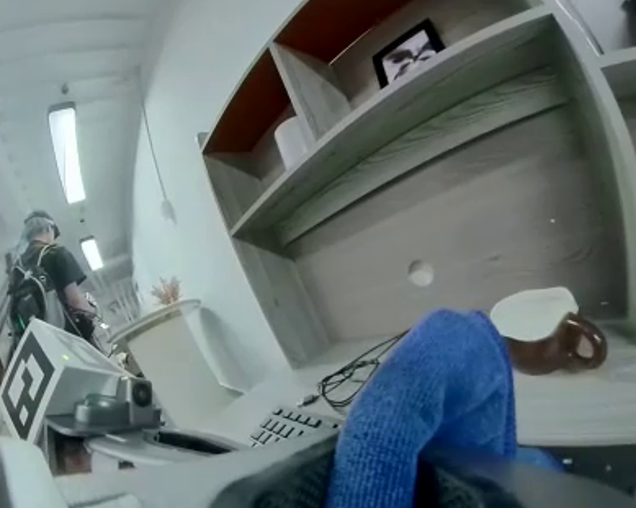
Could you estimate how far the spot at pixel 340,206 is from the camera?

around 48.7 cm

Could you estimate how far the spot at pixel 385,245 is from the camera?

around 45.5 cm

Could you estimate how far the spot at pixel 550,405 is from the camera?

around 12.3 cm

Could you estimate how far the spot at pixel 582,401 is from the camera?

around 10.4 cm

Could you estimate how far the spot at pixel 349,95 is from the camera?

around 43.6 cm

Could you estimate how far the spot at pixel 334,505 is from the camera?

around 5.6 cm

